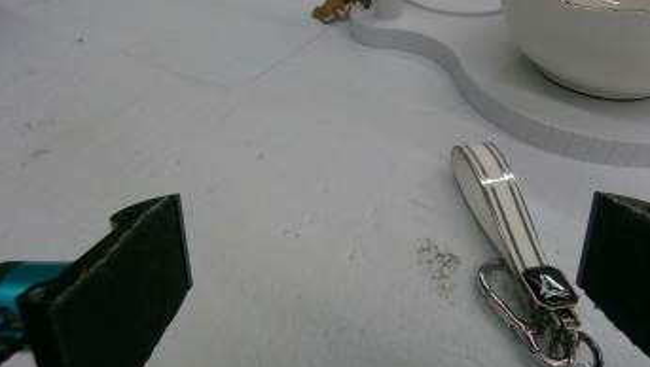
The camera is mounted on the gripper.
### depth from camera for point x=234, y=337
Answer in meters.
About 0.150 meters.

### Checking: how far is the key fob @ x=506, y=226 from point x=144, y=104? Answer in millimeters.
About 222 millimeters.

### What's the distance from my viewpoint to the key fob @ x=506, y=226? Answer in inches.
About 6.4 inches.

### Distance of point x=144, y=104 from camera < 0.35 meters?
Yes.

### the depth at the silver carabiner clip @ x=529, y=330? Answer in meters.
About 0.140 meters.

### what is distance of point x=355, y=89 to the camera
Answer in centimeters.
About 26.4 centimeters.

